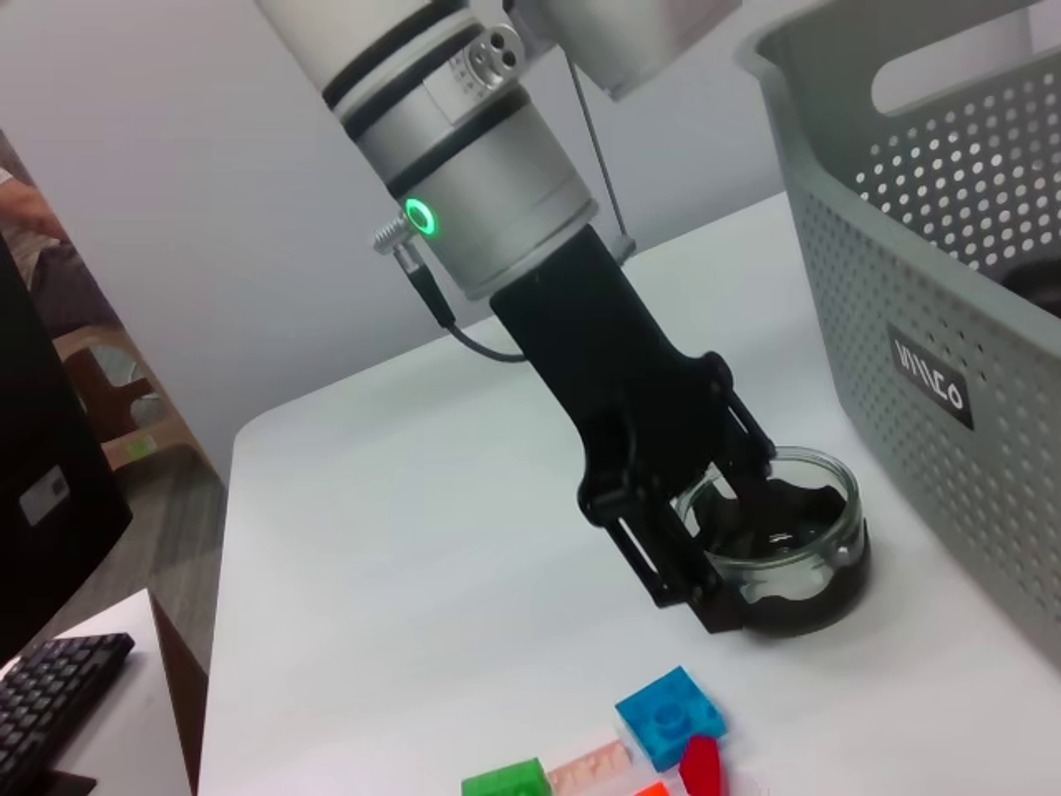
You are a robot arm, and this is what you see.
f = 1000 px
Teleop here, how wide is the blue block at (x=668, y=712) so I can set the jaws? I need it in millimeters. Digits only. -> 30
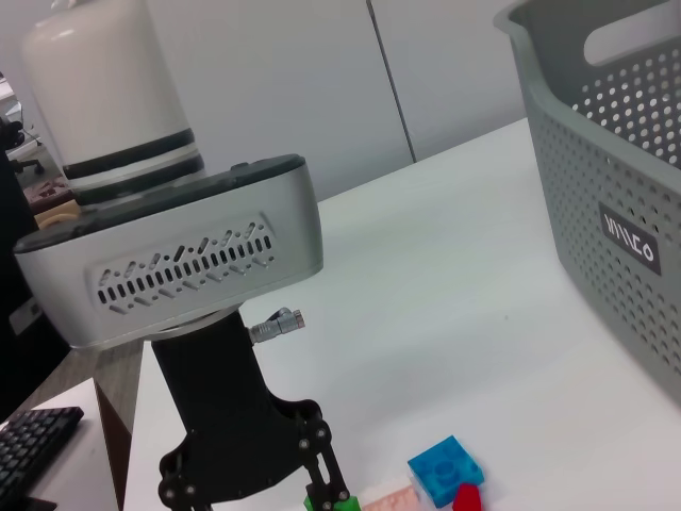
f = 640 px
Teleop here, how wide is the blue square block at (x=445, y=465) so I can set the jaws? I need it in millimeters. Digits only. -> 32
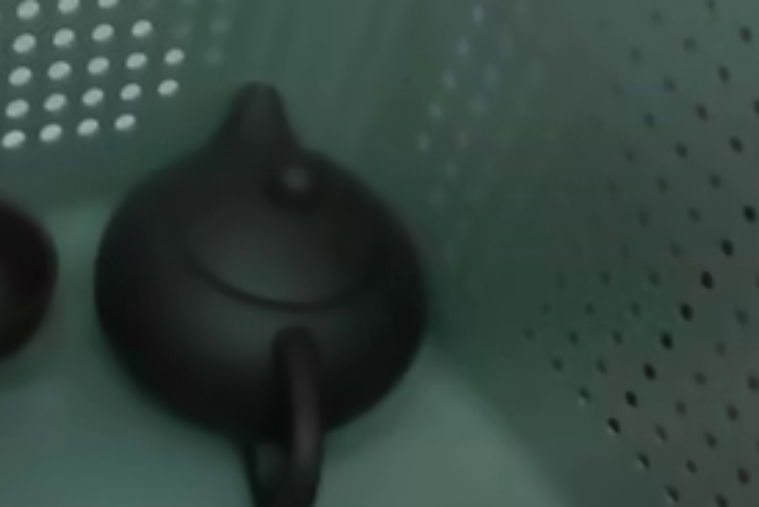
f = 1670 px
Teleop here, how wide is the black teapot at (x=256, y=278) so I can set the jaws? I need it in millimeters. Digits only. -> 82
